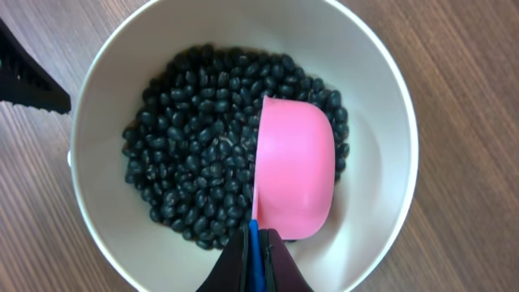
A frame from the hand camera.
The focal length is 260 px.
* **vertical error from the gripper axis to the white bowl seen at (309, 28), wrist view:** 7.0 cm up
* **lateral correction for the white bowl:** right
* **fingertip approach offset of the white bowl:** 7.7 cm
